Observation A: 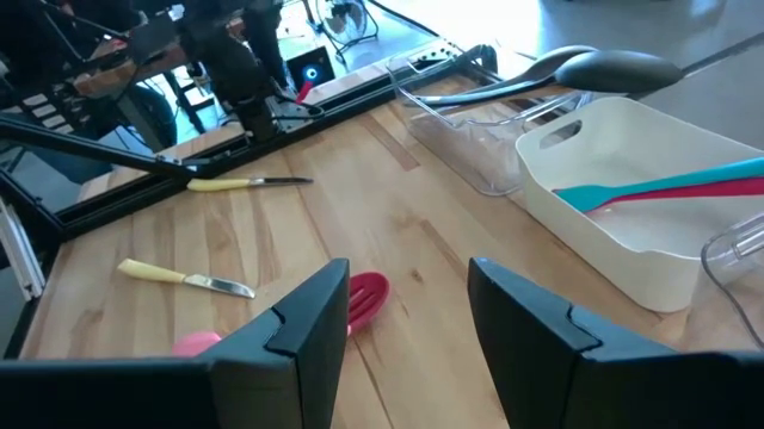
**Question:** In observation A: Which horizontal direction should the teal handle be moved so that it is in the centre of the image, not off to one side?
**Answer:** left

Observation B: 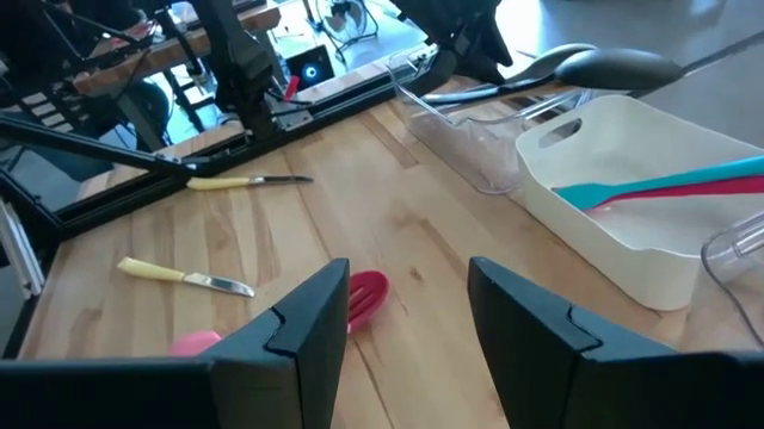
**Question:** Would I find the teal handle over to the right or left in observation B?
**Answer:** right

